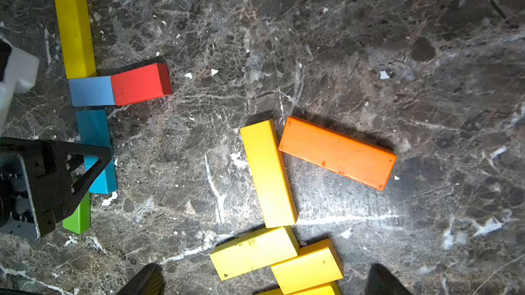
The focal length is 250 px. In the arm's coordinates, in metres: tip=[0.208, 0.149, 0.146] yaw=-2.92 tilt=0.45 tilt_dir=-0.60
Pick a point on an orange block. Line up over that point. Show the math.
Orange block: pixel (337, 152)
Where the gripper would land: (311, 168)
Gap right in the picture ≈ 0.023 m
Gap up in the picture ≈ 0.018 m
Picture right, in the arm's axes = (cos(yaw), sin(yaw)) = (cos(-2.92), sin(-2.92)) = (-0.976, -0.220)
Picture up, in the arm's axes = (-sin(yaw), cos(yaw)) = (0.220, -0.976)
Move = gap right × picture right + gap up × picture up = 0.023 × (-0.976, -0.220) + 0.018 × (0.220, -0.976) = (-0.018, -0.023) m
Goal = tip + move = (0.208, 0.149) + (-0.018, -0.023) = (0.190, 0.126) m
Distance to move = √((-0.018)² + (-0.023)²) = 0.029 m
Lined up before the move (within 0.02 m)? 0.029 ≥ 0.02, so no
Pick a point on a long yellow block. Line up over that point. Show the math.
Long yellow block: pixel (267, 171)
Where the gripper would land: (311, 168)
Gap right in the picture ≈ -0.035 m
Gap up in the picture ≈ -0.002 m
Picture right, in the arm's axes = (cos(yaw), sin(yaw)) = (cos(-2.92), sin(-2.92)) = (-0.976, -0.220)
Picture up, in the arm's axes = (-sin(yaw), cos(yaw)) = (0.220, -0.976)
Move = gap right × picture right + gap up × picture up = -0.035 × (-0.976, -0.220) + (-0.002) × (0.220, -0.976) = (0.034, 0.010) m
Goal = tip + move = (0.208, 0.149) + (0.034, 0.010) = (0.242, 0.159) m
Distance to move = √(0.034² + 0.010²) = 0.035 m
Lined up before the move (within 0.02 m)? 0.035 ≥ 0.02, so no
